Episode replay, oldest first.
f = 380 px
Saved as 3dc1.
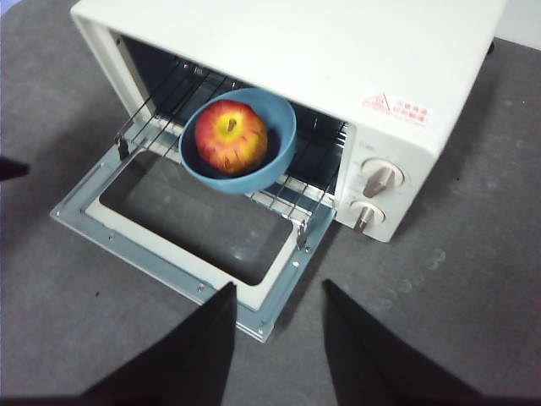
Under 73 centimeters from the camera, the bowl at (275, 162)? Yes
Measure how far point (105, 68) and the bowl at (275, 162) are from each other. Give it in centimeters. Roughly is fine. 23 centimeters
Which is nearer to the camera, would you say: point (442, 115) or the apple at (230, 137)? Point (442, 115)
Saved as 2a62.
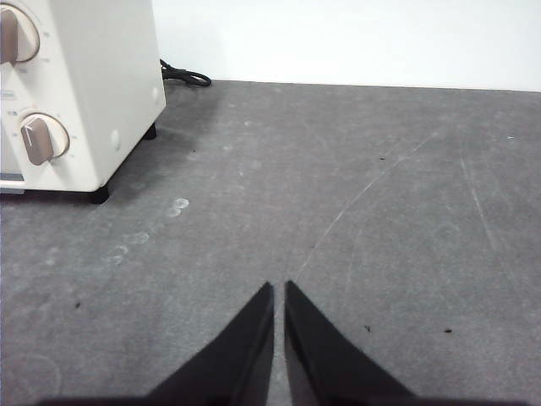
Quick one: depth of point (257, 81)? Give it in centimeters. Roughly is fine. 69 centimeters
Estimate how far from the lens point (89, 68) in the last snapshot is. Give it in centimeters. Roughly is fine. 30 centimeters
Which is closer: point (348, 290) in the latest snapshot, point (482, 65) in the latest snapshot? Point (348, 290) in the latest snapshot
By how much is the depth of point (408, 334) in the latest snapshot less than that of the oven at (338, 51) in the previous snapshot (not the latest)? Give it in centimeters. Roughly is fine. 7 centimeters
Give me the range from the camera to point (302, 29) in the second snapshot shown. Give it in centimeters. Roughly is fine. 64 centimeters
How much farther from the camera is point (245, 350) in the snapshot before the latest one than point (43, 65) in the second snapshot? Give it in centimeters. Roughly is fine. 13 centimeters
